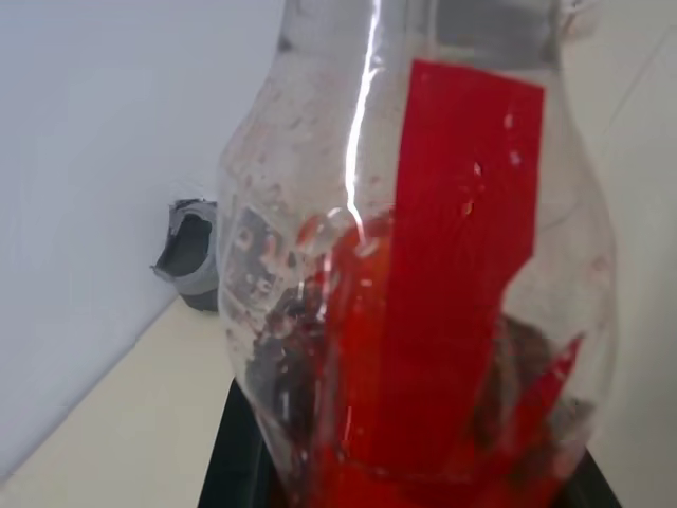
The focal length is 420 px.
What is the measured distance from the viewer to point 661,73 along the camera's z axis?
1.110ft

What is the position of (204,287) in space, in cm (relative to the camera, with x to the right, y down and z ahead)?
(-14.2, 3.2, 44.4)

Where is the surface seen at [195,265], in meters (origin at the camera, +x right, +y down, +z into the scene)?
(-0.151, 0.008, 0.443)

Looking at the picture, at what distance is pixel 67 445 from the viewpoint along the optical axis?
442 millimetres

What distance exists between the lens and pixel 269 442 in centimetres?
6.3

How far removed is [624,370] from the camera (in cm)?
19.6

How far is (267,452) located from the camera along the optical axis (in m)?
0.062

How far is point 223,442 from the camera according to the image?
0.222 ft

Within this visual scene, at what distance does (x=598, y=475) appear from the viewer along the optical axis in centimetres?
7.0

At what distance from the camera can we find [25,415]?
44.8 centimetres

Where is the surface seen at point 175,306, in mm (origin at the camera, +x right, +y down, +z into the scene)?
(-208, 63, 531)

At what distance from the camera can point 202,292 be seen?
45.0cm
